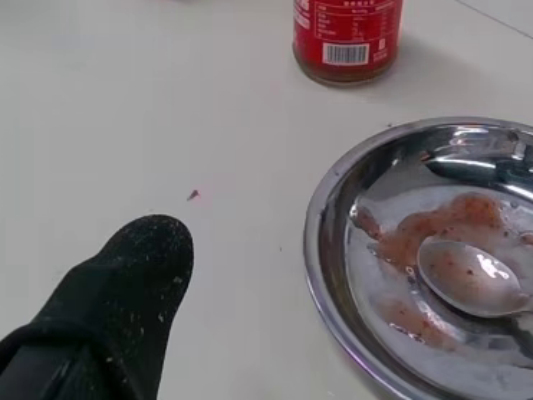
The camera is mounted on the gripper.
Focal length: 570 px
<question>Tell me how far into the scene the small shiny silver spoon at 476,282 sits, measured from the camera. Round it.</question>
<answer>21 centimetres</answer>
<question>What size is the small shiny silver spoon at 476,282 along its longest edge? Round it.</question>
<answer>4 centimetres</answer>
